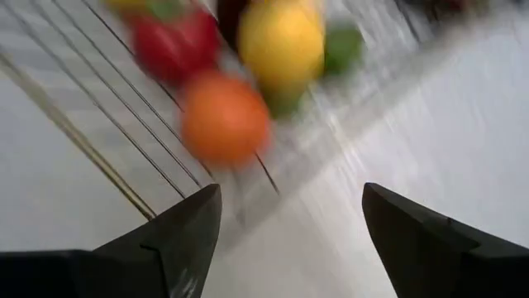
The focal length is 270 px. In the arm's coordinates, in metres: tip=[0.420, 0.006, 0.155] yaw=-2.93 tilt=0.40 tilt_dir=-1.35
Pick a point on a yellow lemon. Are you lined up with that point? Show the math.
Yellow lemon: at (282, 34)
Going straight down, the gripper lands at: (280, 176)
Offset right in the image: about -0.002 m
Offset up in the image: about 0.099 m
Image right, in the arm's axes = (cos(yaw), sin(yaw)) = (cos(-2.93), sin(-2.93)) = (-0.978, -0.210)
Image up, in the arm's axes = (-sin(yaw), cos(yaw)) = (0.210, -0.978)
Move = offset right * image right + offset up * image up = -0.002 * (-0.978, -0.210) + 0.099 * (0.210, -0.978) = (0.023, -0.096) m
Target = tip + move = (0.420, 0.006) + (0.023, -0.096) = (0.443, -0.090) m
Distance to move = sqrt(0.023^2 + (-0.096)^2) = 0.099 m
Lined up (within 0.02 m)? 0.099 >= 0.02, so no
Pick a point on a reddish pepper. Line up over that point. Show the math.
Reddish pepper: at (177, 42)
Going straight down, the gripper lands at: (280, 176)
Offset right in the image: about -0.080 m
Offset up in the image: about 0.103 m
Image right, in the arm's axes = (cos(yaw), sin(yaw)) = (cos(-2.93), sin(-2.93)) = (-0.978, -0.210)
Image up, in the arm's axes = (-sin(yaw), cos(yaw)) = (0.210, -0.978)
Move = offset right * image right + offset up * image up = -0.080 * (-0.978, -0.210) + 0.103 * (0.210, -0.978) = (0.100, -0.084) m
Target = tip + move = (0.420, 0.006) + (0.100, -0.084) = (0.520, -0.078) m
Distance to move = sqrt(0.100^2 + (-0.084)^2) = 0.131 m
Lined up before moving (within 0.02 m)? 0.131 >= 0.02, so no
